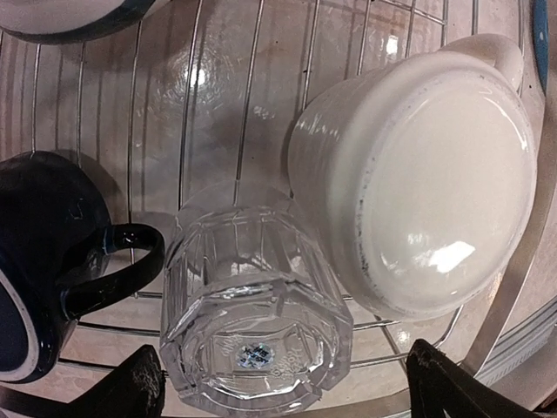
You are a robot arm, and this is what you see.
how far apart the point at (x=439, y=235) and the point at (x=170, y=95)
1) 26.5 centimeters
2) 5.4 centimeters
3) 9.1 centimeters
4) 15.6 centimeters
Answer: 4) 15.6 centimeters
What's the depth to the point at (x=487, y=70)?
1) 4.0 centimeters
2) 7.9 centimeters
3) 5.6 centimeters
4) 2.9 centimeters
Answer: 2) 7.9 centimeters
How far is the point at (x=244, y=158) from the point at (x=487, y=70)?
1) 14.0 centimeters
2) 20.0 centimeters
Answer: 1) 14.0 centimeters
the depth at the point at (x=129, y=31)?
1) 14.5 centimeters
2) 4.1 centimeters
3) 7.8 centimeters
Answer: 1) 14.5 centimeters
